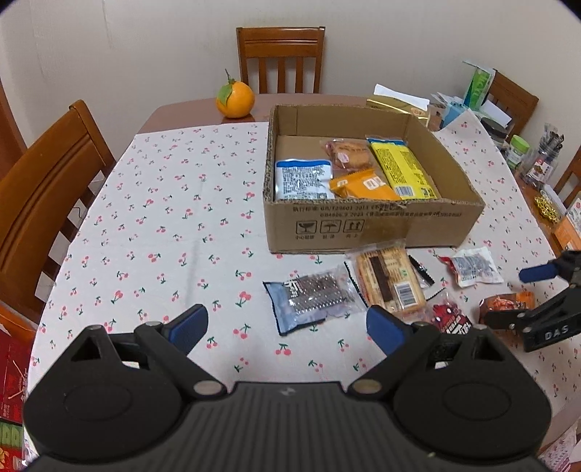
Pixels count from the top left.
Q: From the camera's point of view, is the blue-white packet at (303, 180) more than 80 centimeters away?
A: no
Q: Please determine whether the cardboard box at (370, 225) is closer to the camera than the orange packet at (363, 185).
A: yes
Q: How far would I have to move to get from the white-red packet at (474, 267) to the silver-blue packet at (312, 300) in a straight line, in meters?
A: approx. 0.203 meters
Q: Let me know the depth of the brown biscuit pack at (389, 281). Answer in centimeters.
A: approx. 25.0 centimeters
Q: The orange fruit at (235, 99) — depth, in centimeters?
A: approx. 47.5 centimeters
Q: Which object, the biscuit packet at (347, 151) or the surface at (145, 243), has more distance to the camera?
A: the biscuit packet at (347, 151)
